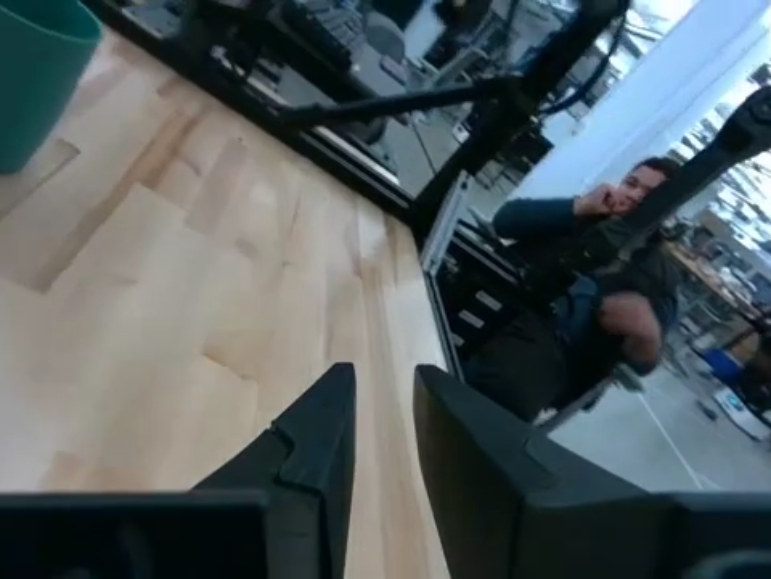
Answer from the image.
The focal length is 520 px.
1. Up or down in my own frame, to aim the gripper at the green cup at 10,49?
Up
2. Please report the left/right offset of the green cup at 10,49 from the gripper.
Left 17.5 cm
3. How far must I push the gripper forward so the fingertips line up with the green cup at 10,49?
18.7 cm
